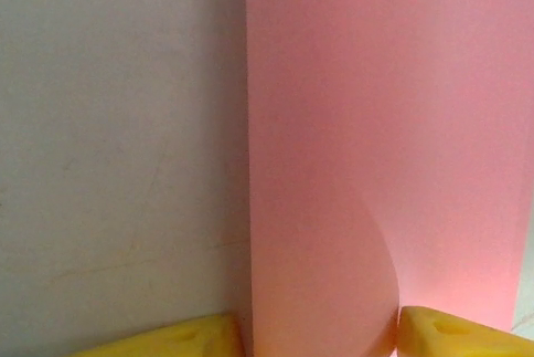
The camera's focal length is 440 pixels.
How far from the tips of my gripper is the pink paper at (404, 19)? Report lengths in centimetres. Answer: 6.8
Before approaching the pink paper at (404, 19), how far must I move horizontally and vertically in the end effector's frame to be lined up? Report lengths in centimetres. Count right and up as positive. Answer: [1.9, 6.1]
